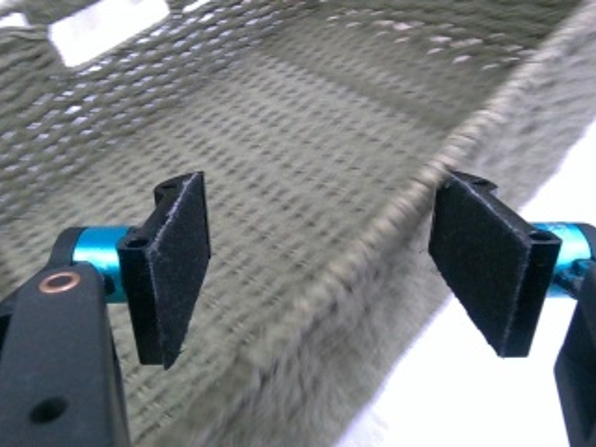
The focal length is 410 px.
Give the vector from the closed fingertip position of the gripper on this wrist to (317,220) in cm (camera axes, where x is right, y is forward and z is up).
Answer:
(0.5, 12.7, 0.8)

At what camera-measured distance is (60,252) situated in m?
0.080

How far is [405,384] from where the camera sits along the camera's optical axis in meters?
0.179

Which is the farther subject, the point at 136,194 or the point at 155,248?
the point at 136,194

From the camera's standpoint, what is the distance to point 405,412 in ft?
0.566

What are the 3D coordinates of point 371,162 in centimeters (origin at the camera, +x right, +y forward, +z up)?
(4.7, 25.8, 3.8)

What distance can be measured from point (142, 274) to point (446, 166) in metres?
0.078

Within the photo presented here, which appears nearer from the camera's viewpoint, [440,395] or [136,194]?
[440,395]

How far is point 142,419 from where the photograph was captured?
0.605ft

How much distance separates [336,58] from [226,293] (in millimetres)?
216

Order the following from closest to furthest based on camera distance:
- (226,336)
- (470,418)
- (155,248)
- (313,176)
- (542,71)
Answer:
(155,248) → (542,71) → (470,418) → (226,336) → (313,176)

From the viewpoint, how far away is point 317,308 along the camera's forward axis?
85 mm

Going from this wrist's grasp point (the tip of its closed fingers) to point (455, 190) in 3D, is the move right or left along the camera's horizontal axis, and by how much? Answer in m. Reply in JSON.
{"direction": "right", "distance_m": 0.032}

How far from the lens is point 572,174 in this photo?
0.757 ft

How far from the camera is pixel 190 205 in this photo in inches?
3.90

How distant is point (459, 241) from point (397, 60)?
257 millimetres

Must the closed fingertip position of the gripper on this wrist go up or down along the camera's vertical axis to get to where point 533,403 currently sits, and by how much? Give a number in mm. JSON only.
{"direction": "down", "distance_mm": 67}

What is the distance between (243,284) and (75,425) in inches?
6.96

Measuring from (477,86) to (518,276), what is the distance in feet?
0.806

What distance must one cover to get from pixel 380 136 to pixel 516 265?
20.4 cm

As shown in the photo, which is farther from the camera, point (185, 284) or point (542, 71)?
point (542, 71)

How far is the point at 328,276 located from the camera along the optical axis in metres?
0.089

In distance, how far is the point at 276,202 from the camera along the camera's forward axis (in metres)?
0.252

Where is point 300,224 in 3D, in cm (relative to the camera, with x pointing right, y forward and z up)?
(0.2, 23.9, -0.1)

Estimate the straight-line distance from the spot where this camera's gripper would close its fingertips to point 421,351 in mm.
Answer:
104

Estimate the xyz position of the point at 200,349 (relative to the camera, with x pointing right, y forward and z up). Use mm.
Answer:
(-49, 203, -63)

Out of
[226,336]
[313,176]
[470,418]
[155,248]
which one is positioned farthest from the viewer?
[313,176]
